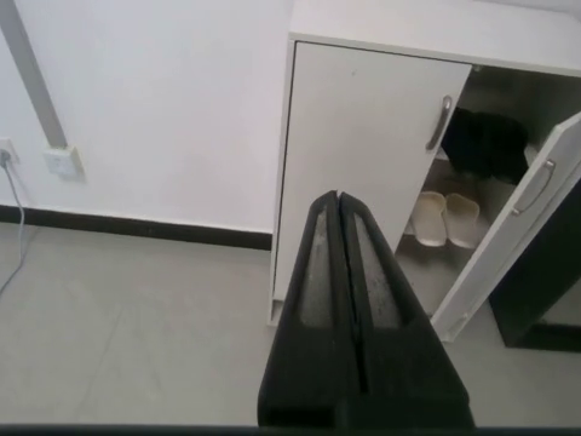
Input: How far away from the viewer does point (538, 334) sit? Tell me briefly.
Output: The depth is 85.1 centimeters.
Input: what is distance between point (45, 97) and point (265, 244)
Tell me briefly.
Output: Close to 54.0 centimeters.
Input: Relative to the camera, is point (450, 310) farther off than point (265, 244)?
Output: nope
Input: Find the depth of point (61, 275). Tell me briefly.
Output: I'd say 91.7 centimeters.
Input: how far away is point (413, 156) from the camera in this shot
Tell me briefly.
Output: It's 51.9 centimeters away.
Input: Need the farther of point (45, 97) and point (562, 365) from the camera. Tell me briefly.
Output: I'd go with point (562, 365).
